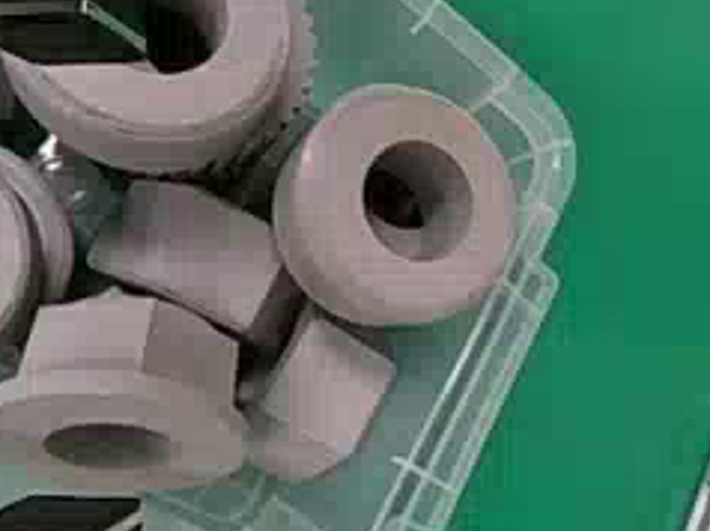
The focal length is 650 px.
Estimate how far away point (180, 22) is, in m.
0.28
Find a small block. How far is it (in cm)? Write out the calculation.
Location: (317, 395)
Edges: (266, 466), (353, 338)
Size in pixels = sqrt((353 - 266)**2 + (466 - 338)**2) = 155 px
True size ~ 7.8 cm
Distance = focal length * true size / size in pixels = 650 * 7.8 / 155 = 32.7 cm
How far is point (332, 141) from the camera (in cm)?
24.8
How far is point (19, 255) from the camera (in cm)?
24.0
